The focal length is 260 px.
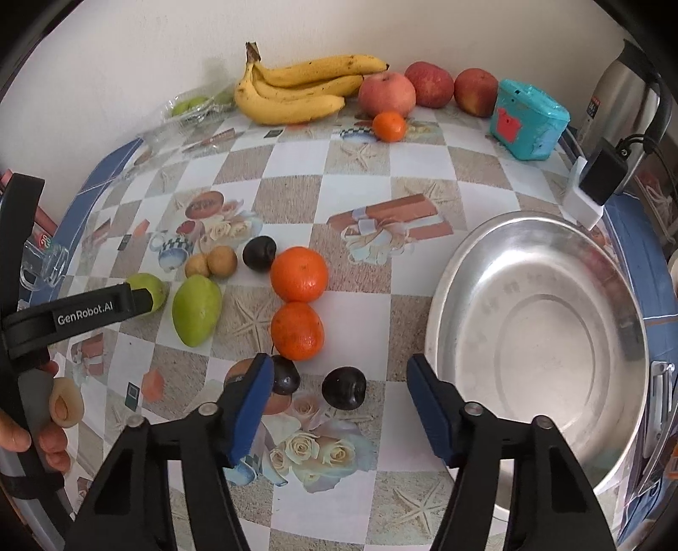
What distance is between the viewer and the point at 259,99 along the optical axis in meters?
0.273

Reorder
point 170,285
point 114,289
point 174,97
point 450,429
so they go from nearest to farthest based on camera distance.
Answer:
point 450,429 → point 114,289 → point 170,285 → point 174,97

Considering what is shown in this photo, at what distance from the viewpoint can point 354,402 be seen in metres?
0.141

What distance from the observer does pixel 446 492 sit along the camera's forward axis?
12.1 cm

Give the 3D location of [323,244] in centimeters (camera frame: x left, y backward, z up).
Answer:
(1.2, -20.6, 3.7)

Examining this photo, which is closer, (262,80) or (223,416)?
(223,416)

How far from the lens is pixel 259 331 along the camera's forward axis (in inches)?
7.22

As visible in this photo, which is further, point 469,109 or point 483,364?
point 469,109

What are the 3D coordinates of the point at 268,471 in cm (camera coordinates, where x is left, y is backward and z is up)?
(4.7, -14.0, -12.1)

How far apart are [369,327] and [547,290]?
0.157 metres

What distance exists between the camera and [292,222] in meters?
0.219

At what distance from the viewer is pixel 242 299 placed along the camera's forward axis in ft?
0.641

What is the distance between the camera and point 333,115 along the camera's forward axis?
0.292 metres

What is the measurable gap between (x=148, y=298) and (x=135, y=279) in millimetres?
36

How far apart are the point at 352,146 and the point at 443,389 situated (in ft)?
0.842

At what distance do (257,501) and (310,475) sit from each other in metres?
0.047

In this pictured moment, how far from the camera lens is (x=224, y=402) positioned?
0.076m

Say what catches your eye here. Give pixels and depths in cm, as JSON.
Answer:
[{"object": "dark plum", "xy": [343, 388], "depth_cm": 14.2}]
